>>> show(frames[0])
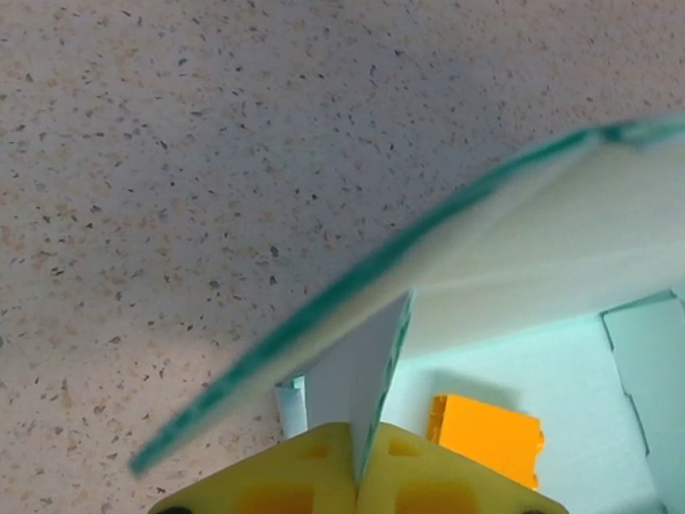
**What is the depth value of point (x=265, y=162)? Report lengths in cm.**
22.0 centimetres

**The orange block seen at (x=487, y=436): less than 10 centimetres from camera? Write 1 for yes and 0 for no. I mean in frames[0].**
0

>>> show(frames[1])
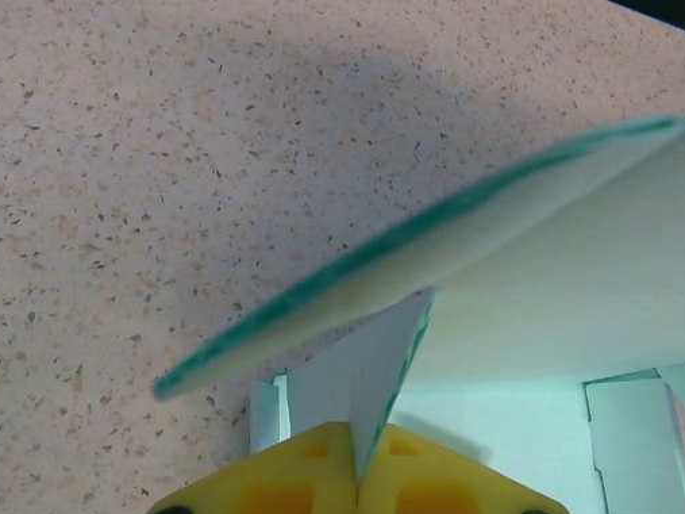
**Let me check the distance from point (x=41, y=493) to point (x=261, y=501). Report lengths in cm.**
13.7 centimetres

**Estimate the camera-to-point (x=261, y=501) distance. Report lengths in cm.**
7.0 centimetres

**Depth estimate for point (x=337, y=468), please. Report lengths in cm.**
7.3 centimetres

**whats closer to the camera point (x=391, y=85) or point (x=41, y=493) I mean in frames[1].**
point (x=41, y=493)

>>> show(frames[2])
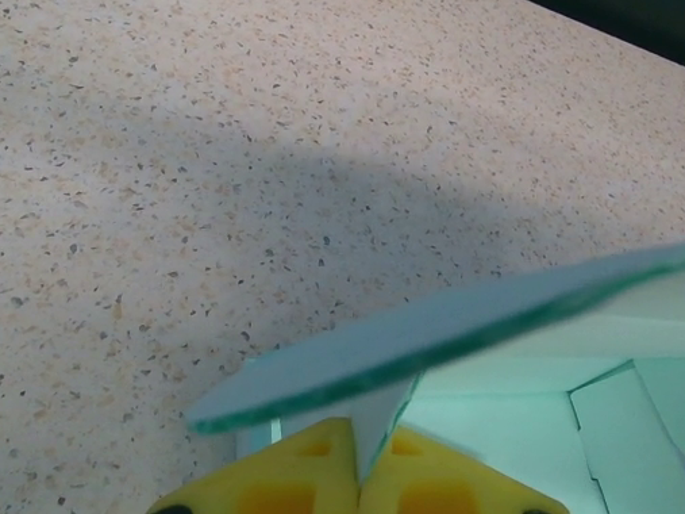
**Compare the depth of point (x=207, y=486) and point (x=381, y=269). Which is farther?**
point (x=381, y=269)

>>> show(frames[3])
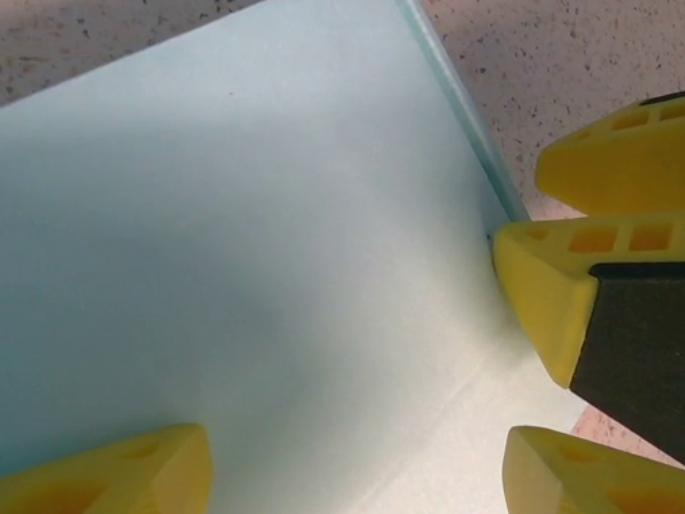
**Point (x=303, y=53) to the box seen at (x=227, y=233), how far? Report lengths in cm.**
4.6 centimetres

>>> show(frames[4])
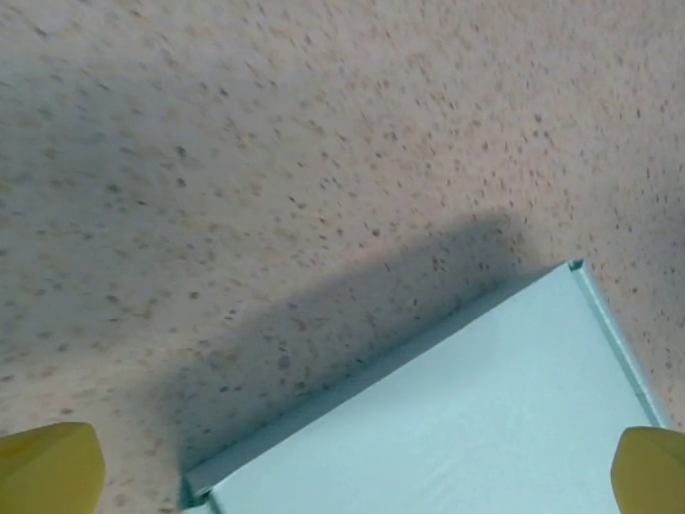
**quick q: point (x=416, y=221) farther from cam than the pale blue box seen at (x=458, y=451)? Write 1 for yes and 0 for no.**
1

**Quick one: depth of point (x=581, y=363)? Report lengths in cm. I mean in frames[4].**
18.3 centimetres

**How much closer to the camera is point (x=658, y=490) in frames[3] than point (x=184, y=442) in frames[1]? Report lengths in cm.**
11.8 centimetres

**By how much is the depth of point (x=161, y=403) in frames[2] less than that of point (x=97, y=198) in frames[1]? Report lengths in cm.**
3.5 centimetres

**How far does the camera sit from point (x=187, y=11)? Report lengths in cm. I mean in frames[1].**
26.1 centimetres

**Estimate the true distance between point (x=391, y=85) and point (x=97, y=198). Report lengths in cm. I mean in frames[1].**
15.9 centimetres

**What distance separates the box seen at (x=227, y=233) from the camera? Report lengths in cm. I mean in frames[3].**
10.3 centimetres

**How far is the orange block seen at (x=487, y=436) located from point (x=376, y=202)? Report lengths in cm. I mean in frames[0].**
10.4 centimetres

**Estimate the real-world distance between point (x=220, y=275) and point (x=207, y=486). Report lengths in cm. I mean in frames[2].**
14.3 centimetres

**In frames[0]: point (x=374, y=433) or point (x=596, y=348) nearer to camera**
point (x=374, y=433)

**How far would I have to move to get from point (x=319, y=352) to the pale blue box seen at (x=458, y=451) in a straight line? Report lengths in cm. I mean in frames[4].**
6.0 centimetres

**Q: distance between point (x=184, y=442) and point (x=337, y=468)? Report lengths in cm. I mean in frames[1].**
13.1 centimetres

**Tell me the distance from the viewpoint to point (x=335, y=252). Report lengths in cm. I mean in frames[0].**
21.7 centimetres

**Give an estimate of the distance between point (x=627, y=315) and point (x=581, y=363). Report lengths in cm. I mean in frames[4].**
8.4 centimetres

